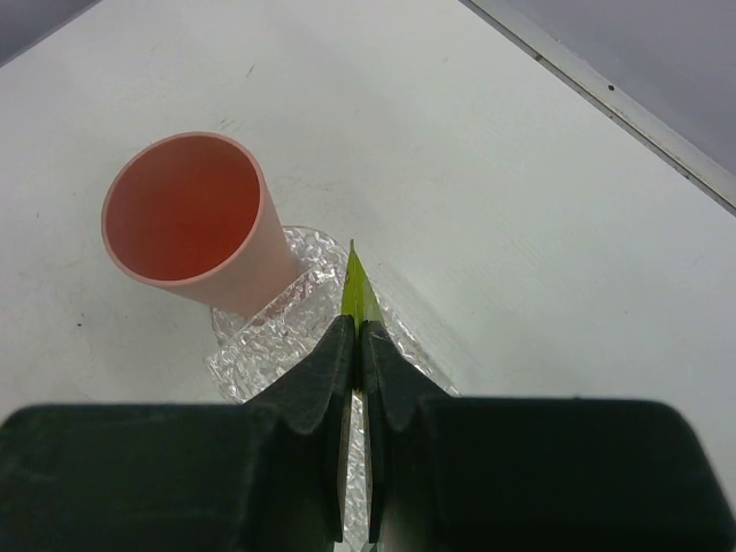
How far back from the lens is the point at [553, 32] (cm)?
41.0 cm

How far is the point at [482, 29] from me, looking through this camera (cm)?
40.6 cm

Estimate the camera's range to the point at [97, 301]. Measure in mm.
365 mm

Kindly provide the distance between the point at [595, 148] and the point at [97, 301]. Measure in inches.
16.5 in

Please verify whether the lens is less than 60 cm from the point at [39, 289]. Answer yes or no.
Yes

